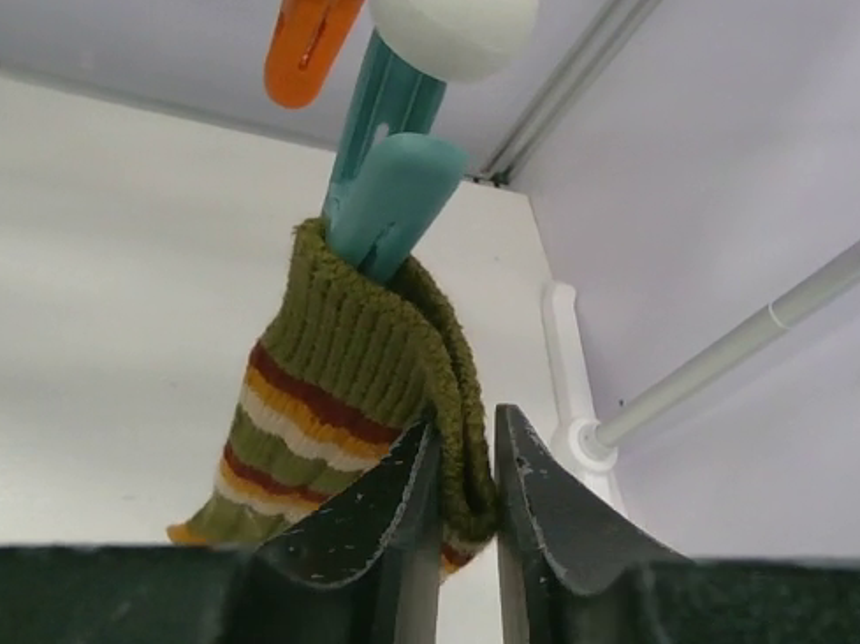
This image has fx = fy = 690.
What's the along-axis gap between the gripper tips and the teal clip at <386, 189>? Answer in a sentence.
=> Ignoring sideways offset, the teal clip at <386, 189> is ahead of the fingertips along the gripper's pointing direction by 2.9 centimetres.
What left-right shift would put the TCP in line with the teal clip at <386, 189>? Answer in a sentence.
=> The TCP must translate sideways to align with the teal clip at <386, 189>, by 1.6 centimetres to the left.
